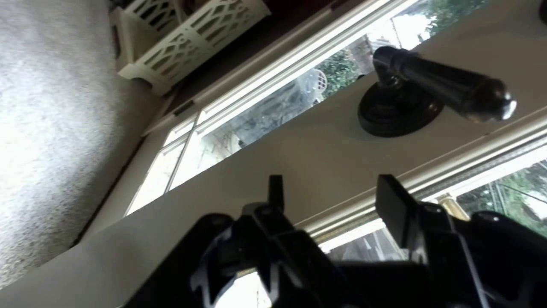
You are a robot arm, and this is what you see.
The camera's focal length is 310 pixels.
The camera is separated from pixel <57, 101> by 106.7 cm.
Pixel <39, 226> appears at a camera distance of 82.3 cm.
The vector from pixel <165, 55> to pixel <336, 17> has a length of 88.7 cm.
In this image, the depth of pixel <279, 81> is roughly 107.7 cm.
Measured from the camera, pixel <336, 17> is 115.0 cm away.
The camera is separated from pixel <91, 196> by 101.0 cm.
